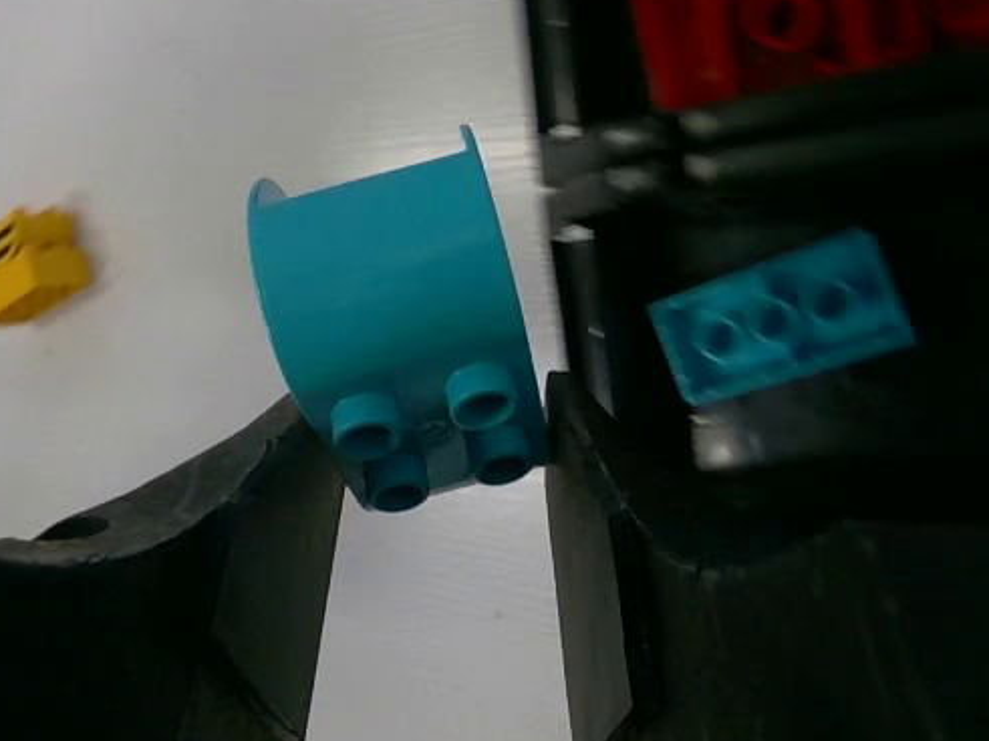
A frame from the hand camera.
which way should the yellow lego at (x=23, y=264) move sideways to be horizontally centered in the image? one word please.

right

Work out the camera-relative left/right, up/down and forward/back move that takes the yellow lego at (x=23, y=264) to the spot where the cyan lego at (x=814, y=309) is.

right 12 in; down 1 in; back 6 in

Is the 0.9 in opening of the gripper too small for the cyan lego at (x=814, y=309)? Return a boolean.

true

